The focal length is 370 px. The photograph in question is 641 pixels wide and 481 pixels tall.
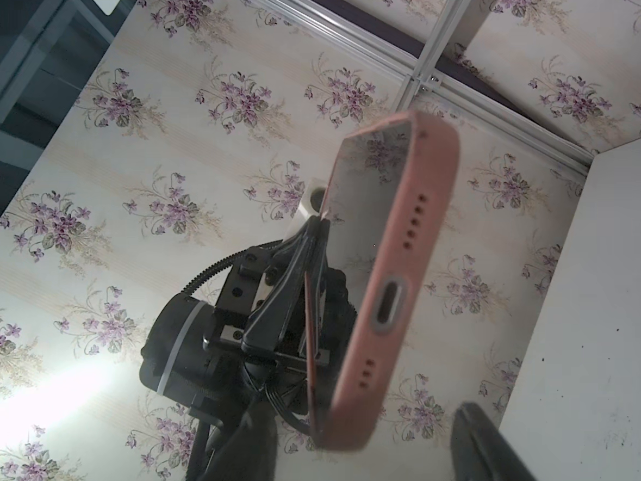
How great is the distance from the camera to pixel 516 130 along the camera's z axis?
69.3 cm

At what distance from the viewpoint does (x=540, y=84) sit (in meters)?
0.625

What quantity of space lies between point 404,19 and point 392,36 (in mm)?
39

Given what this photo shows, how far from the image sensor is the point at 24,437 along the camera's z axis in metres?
0.687

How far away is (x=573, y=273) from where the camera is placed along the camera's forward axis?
23.07 inches

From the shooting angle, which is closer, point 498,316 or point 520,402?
point 520,402

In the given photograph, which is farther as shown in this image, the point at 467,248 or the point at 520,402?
the point at 467,248

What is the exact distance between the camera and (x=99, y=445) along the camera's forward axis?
0.686m

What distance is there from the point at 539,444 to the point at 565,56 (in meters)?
0.565

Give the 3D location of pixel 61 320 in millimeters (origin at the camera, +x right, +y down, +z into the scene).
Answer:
(-441, 125, 700)

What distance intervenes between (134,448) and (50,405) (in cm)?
15.5

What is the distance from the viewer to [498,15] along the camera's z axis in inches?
21.92

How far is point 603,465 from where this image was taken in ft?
1.359

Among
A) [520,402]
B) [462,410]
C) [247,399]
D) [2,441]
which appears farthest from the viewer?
[2,441]

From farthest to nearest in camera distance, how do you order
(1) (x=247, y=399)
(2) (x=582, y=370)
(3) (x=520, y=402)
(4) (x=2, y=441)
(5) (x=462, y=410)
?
(4) (x=2, y=441) > (3) (x=520, y=402) > (2) (x=582, y=370) > (1) (x=247, y=399) > (5) (x=462, y=410)

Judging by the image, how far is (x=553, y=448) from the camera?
49.5cm

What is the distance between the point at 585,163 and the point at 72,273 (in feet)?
3.245

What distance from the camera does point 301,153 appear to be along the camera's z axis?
72.1cm

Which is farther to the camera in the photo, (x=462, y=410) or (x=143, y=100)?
(x=143, y=100)

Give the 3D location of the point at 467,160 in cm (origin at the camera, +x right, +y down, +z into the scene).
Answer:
(30.6, -15.5, 71.9)

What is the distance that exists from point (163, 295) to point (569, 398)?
0.673 m

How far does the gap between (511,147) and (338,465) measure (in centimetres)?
66.5

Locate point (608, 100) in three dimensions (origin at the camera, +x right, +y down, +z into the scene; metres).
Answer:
(0.486, -0.220, 0.551)
